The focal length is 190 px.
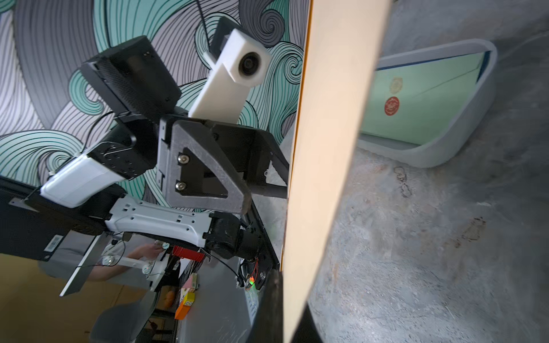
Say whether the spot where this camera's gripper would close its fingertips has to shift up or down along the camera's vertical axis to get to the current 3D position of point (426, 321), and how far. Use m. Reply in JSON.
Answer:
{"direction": "down", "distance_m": 0.102}

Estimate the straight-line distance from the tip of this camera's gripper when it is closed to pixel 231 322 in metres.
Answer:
0.500

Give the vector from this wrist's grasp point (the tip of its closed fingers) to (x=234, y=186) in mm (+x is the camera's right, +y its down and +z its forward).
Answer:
(-32, -40, 39)

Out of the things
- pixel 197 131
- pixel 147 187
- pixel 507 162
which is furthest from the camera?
pixel 147 187

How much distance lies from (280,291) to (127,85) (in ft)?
0.715

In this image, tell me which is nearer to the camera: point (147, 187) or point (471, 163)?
point (471, 163)

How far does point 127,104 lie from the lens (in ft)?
0.636

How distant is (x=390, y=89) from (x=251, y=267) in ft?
1.525

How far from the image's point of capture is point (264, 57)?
17.7 centimetres

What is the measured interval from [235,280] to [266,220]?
17.5cm

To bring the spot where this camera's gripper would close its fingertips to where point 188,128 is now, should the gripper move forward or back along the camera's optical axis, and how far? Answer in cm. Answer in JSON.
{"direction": "forward", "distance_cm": 5.5}

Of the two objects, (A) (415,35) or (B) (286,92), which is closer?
(A) (415,35)

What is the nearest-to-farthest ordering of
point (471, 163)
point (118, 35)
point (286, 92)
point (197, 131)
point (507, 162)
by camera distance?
point (197, 131) → point (507, 162) → point (471, 163) → point (118, 35) → point (286, 92)

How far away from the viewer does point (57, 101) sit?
484mm

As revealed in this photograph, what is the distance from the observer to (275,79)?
0.685 metres

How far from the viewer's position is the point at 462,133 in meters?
0.232

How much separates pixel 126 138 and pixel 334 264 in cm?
33.9

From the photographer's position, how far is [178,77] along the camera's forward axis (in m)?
0.571

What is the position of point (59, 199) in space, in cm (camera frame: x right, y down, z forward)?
(-34.4, 4.4, 29.9)

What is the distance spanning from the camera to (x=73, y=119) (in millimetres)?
505

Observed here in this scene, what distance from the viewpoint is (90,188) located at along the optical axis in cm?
27.8

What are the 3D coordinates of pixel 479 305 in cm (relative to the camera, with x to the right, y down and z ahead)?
(19.1, 12.1, 18.3)

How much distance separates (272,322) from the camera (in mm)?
63

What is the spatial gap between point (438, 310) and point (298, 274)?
0.763ft

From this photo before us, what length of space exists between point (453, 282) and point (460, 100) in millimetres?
196

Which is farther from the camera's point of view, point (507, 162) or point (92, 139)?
point (92, 139)

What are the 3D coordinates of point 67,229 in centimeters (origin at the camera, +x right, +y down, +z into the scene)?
(-37.5, 9.8, 34.0)
